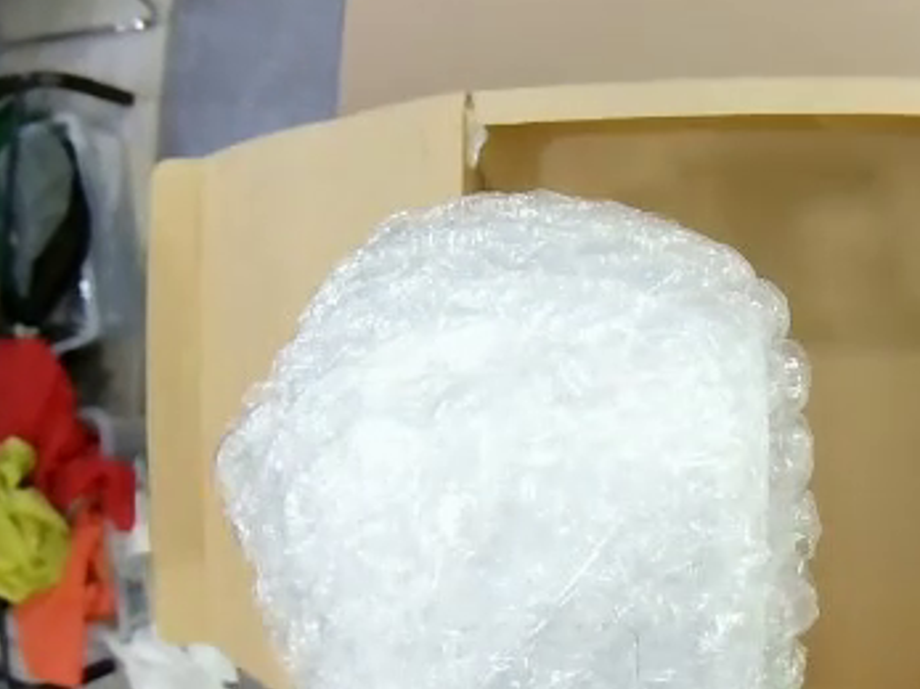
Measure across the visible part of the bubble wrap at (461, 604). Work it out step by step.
Real size ≈ 6.5 cm
Edge pixels: (266, 615), (809, 586)
Size in pixels = √((809 - 266)² + (615 - 586)²) = 544 px
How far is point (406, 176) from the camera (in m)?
0.343
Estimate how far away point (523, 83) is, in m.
0.414
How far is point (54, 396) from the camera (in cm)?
139.5
